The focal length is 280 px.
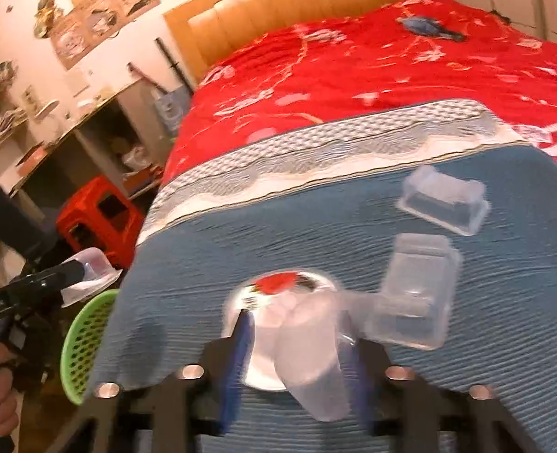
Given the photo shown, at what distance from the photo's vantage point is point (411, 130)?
1.213ft

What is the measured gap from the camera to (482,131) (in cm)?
31.2

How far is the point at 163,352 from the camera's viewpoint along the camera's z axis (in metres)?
0.24

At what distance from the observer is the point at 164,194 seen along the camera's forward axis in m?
0.55

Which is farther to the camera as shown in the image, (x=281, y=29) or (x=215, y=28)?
(x=215, y=28)

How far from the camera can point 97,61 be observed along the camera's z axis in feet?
4.71

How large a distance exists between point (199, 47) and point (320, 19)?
29.57 inches

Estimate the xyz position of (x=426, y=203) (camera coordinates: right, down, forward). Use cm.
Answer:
(13.7, -2.4, 23.9)

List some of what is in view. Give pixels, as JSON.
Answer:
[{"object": "blurred translucent cup", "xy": [316, 363]}]

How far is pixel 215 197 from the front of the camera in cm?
42.6

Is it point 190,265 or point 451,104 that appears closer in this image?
point 190,265

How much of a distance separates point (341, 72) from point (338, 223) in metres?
0.57

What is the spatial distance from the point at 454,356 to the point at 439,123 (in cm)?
34.6

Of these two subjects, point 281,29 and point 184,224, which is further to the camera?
point 281,29

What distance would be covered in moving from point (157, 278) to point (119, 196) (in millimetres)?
1267

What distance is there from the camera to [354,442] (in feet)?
0.43

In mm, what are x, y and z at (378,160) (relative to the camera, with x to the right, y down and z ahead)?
(127, -86, 345)

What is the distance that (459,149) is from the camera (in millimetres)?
302
